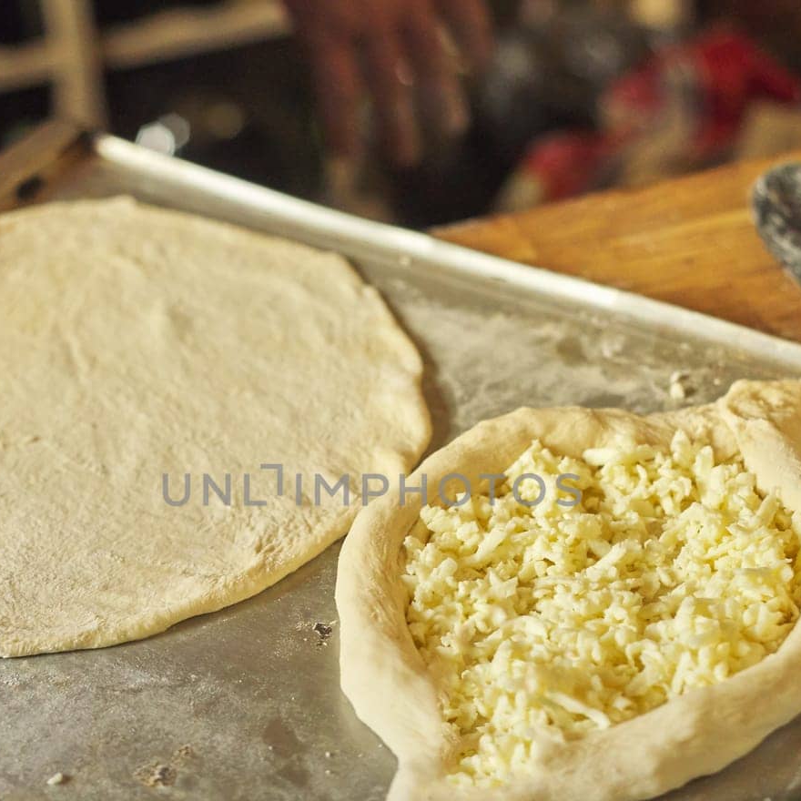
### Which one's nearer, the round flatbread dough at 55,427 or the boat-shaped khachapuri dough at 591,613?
The boat-shaped khachapuri dough.

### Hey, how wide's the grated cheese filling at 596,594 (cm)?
Somewhere near 13 centimetres.

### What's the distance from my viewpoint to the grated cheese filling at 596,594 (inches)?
About 25 inches.

